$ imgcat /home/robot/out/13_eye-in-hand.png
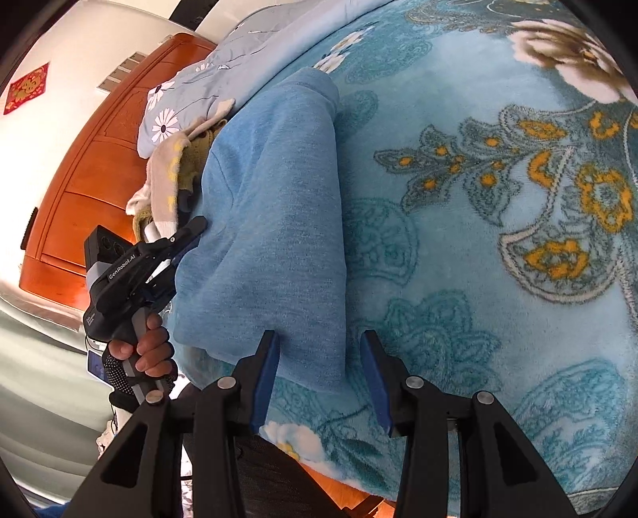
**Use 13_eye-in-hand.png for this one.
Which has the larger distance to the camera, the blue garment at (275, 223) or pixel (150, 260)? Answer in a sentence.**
Between the blue garment at (275, 223) and pixel (150, 260), the object deeper in the scene is pixel (150, 260).

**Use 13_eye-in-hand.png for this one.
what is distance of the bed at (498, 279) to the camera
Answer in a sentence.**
Looking through the camera, the bed at (498, 279) is about 3.4 inches away.

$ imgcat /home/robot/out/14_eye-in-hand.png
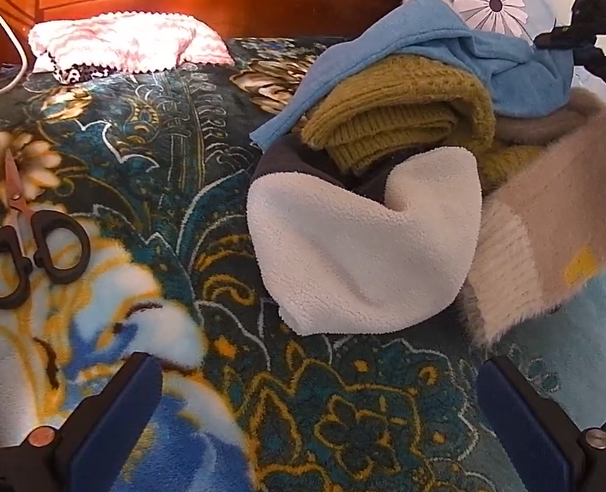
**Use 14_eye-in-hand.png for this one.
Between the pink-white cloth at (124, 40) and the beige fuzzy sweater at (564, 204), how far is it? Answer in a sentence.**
The segment joining the beige fuzzy sweater at (564, 204) and the pink-white cloth at (124, 40) has a length of 15.7 inches.

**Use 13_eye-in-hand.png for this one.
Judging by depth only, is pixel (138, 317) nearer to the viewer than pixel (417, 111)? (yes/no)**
No.

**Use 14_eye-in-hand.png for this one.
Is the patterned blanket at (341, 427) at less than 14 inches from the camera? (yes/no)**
Yes.

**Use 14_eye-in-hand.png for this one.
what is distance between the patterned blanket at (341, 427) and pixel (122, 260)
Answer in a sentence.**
A string stretched from the patterned blanket at (341, 427) to pixel (122, 260) would measure 5.4 inches.

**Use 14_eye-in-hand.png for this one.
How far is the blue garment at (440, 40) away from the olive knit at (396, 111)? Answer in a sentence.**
Measured in 3D, the distance from the blue garment at (440, 40) to the olive knit at (396, 111) is 2.2 inches.

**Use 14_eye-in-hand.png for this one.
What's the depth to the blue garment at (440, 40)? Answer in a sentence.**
The blue garment at (440, 40) sits 8.1 inches from the camera.

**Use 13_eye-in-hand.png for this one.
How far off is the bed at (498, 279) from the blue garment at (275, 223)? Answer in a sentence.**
A straight line from the blue garment at (275, 223) to the bed at (498, 279) would be 4.5 inches long.

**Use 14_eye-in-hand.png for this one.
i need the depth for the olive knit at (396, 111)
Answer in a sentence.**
The olive knit at (396, 111) sits 8.7 inches from the camera.

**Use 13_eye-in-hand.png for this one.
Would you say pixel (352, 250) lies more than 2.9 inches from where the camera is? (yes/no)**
Yes.

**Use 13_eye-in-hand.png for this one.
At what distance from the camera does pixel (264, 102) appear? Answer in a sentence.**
The distance from the camera to pixel (264, 102) comes out to 6.6 inches.

